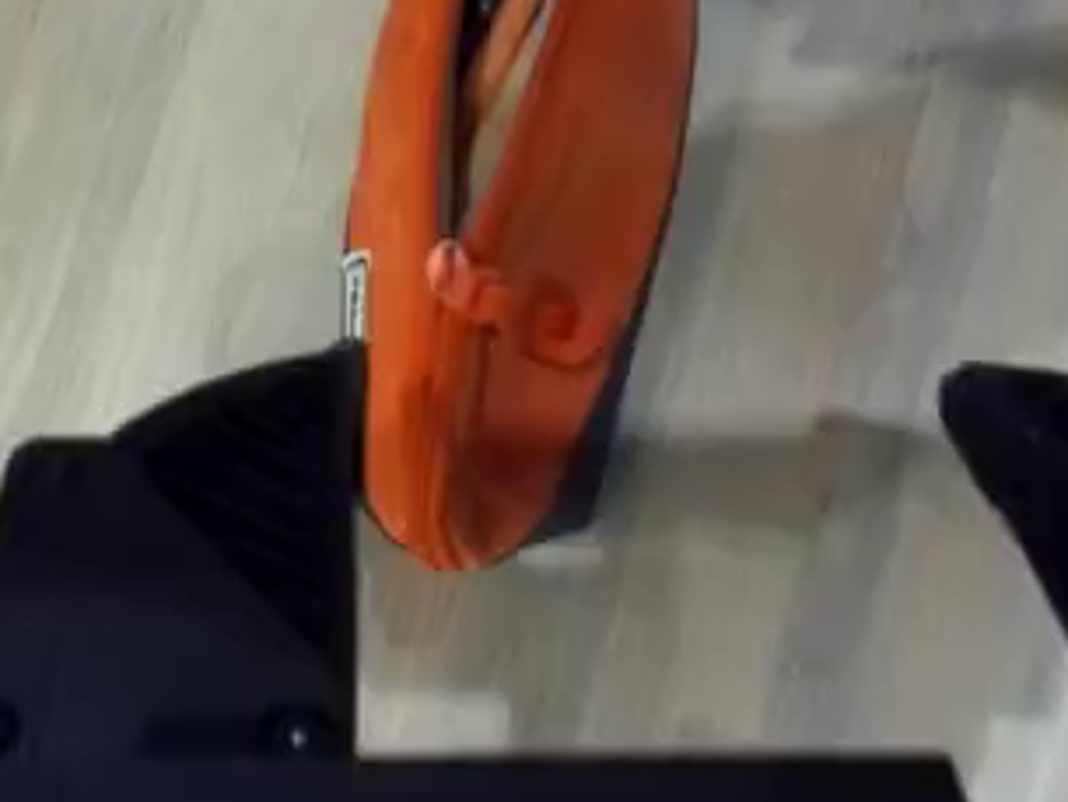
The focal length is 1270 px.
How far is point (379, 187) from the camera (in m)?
0.31
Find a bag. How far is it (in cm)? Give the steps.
Position in the image: (537, 40)
Edge pixels: (365, 123), (677, 167)
Size in pixels = √((677 - 365)² + (167 - 123)²) = 315 px
Physical size ≈ 8.3 cm
Depth = focal length × physical size / size in pixels = 1270 × 8.3 / 315 = 33.5 cm
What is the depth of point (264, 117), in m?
0.42
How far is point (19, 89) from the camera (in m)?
0.44
